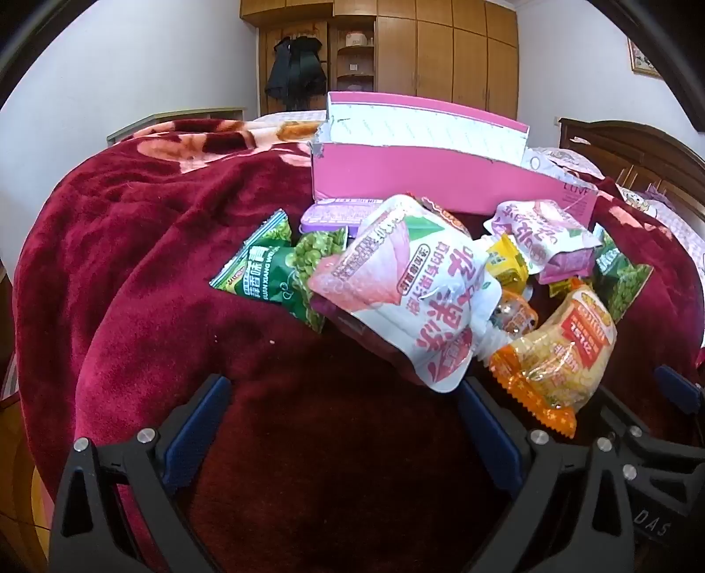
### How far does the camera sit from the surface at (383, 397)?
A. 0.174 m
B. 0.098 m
B

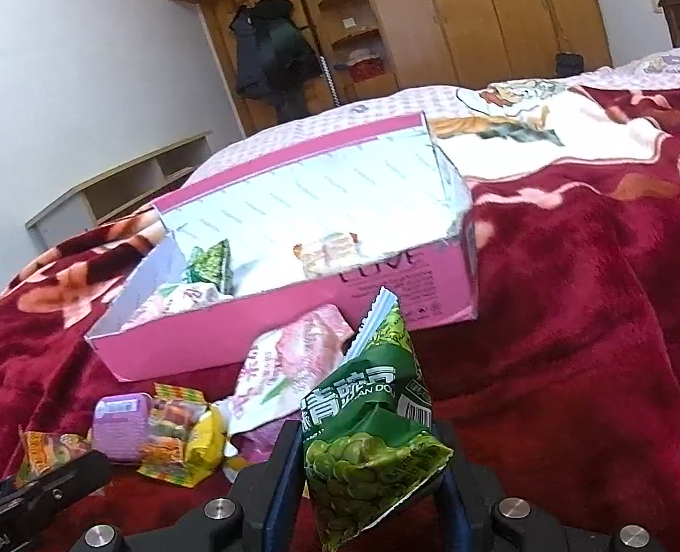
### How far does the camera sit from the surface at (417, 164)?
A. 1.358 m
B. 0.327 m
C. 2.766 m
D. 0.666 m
B

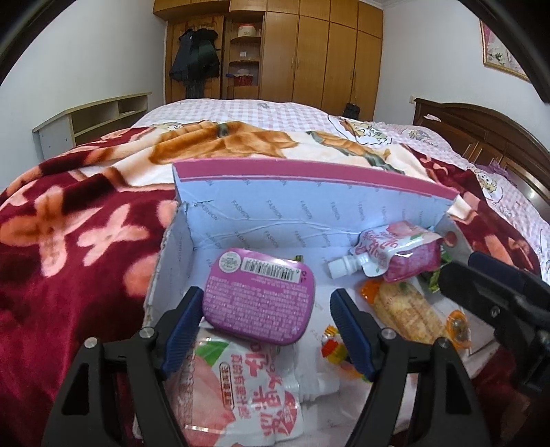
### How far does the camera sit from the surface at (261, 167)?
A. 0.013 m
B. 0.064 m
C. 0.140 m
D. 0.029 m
C

